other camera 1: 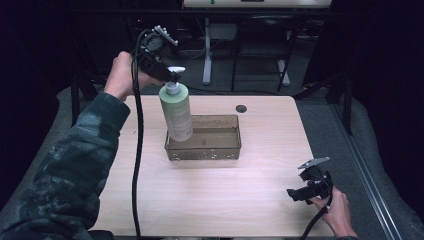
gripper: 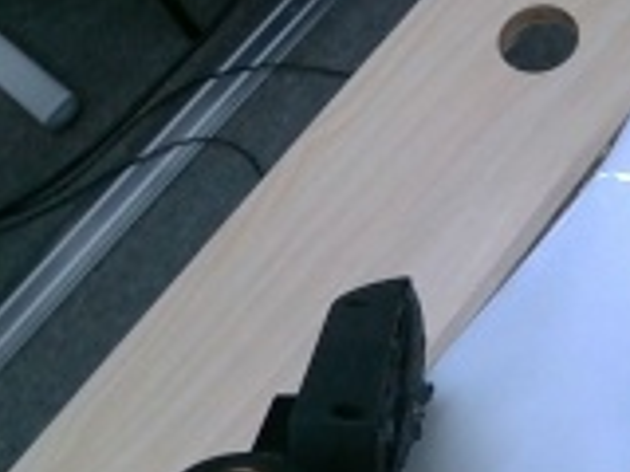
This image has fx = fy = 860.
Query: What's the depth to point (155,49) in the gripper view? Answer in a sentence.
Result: The depth is 1.470 meters.
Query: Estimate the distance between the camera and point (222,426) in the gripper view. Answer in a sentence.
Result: It's about 0.488 meters away.
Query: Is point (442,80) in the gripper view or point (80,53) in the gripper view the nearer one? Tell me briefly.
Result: Going with point (442,80) in the gripper view.
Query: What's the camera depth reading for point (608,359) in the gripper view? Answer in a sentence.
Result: The camera is 0.091 meters from point (608,359) in the gripper view.
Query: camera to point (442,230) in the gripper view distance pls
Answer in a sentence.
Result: The camera is 0.488 meters from point (442,230) in the gripper view.
